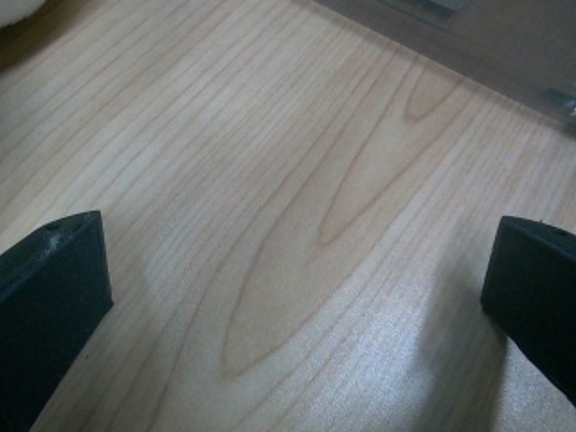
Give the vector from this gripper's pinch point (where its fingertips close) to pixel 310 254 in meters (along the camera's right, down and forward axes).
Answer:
(0.005, 0.002, -0.012)

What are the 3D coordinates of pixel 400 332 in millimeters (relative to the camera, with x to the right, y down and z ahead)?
(27, 28, 95)

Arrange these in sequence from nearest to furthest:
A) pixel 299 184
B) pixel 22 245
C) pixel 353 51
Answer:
1. pixel 22 245
2. pixel 299 184
3. pixel 353 51

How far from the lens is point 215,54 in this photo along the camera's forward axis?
12.9 cm

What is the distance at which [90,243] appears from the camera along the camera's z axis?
2.92 inches

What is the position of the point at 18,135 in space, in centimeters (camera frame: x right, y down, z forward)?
(-8.1, -2.4, 11.1)

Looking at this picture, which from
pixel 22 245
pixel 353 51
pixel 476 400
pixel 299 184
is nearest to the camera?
pixel 22 245

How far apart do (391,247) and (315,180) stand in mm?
27

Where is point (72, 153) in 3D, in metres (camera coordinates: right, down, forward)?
(-0.063, -0.018, 0.109)

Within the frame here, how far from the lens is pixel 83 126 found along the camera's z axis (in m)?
0.113

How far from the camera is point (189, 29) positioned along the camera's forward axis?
0.437 ft

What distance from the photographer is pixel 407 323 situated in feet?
0.315

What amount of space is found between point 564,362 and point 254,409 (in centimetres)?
6.0

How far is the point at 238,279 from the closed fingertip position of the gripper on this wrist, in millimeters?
23

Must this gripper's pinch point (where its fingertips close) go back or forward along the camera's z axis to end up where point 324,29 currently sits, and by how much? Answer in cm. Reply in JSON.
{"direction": "forward", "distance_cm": 2.3}

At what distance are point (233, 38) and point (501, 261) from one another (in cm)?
10.6

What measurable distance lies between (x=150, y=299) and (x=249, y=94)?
6.9cm

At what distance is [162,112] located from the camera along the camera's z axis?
0.386 feet

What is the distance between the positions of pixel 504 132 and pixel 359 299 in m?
0.071

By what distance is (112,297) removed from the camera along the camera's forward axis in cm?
9.3

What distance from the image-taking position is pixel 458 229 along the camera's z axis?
0.353 ft

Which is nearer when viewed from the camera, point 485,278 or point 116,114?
point 485,278

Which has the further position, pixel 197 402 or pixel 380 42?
pixel 380 42

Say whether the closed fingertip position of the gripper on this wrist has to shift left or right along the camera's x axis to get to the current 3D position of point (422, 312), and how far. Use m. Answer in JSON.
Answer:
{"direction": "right", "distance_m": 0.031}

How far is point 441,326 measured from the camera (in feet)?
0.316

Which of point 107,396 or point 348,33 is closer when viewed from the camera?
point 107,396

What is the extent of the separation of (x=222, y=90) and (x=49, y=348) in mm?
88
